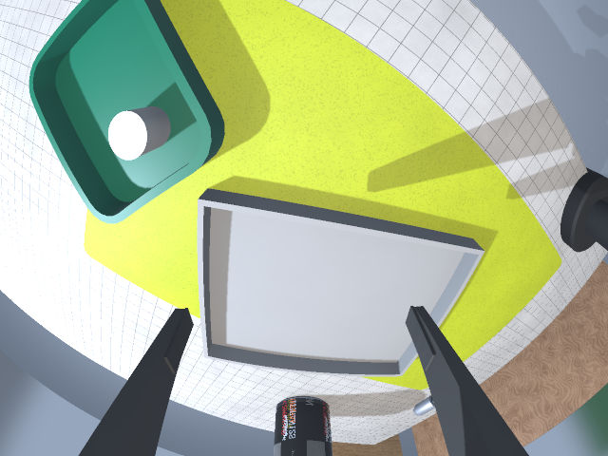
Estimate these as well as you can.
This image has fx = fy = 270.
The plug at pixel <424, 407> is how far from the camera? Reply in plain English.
The depth is 321 mm.
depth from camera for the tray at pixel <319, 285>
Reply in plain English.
214 mm.
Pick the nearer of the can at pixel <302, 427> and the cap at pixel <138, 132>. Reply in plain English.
The cap is closer.
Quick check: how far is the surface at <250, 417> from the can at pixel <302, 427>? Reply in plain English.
Best guess: 134 mm.
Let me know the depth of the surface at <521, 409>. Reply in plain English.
Maybe 326 mm.
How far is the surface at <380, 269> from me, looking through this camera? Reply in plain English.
That's 207 mm.
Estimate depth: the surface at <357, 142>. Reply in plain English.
Its depth is about 164 mm.
